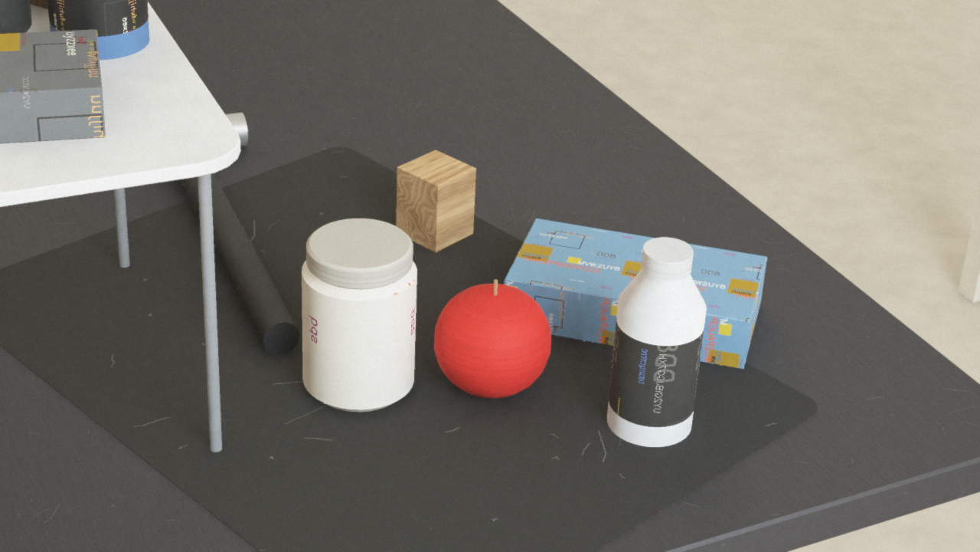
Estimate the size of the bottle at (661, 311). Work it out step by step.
Physical size: about 13.2 cm
Opposite edges: (647, 446), (669, 238)
Size in pixels = sqrt((669 - 647)^2 + (446 - 238)^2) = 209 px
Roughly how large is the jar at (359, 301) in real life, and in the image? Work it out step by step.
Physical size: about 12.0 cm
Opposite edges: (359, 218), (359, 411)
Size in pixels = 411 - 218 = 193 px
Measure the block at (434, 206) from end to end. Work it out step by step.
Physical size: about 7.4 cm
Opposite edges: (433, 251), (437, 151)
Size in pixels = sqrt((437 - 433)^2 + (251 - 151)^2) = 100 px
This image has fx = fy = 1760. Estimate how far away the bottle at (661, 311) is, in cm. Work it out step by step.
Depth = focal length * physical size / size in pixels = 1760 * 13.2 / 209 = 111.2 cm
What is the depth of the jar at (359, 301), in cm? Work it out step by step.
Depth = focal length * physical size / size in pixels = 1760 * 12.0 / 193 = 109.4 cm
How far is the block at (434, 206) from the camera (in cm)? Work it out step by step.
Depth = focal length * physical size / size in pixels = 1760 * 7.4 / 100 = 130.2 cm
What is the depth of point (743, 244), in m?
1.319
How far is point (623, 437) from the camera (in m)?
1.097
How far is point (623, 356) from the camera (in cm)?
107.2
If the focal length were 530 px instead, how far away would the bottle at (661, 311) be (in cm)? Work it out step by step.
Depth = focal length * physical size / size in pixels = 530 * 13.2 / 209 = 33.5 cm
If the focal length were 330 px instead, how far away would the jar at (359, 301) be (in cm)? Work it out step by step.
Depth = focal length * physical size / size in pixels = 330 * 12.0 / 193 = 20.5 cm
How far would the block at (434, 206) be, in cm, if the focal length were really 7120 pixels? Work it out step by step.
Depth = focal length * physical size / size in pixels = 7120 * 7.4 / 100 = 526.9 cm
